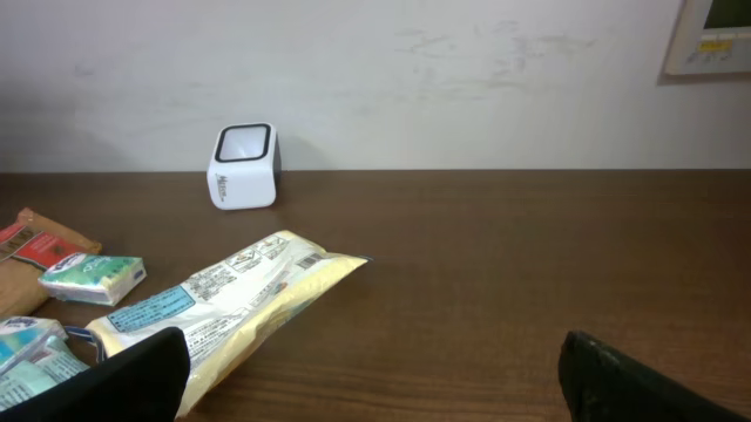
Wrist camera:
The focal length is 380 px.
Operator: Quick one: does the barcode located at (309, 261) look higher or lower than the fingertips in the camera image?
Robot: Higher
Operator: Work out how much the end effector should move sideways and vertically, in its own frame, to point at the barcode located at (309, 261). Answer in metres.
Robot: Left: 0.060 m and down: 0.121 m
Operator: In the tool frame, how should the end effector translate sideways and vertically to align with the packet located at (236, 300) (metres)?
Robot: Left: 0.122 m and down: 0.144 m
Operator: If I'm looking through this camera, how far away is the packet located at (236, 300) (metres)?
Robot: About 0.339 m
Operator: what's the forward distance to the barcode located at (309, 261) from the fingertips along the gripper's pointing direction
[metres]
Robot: About 0.231 m
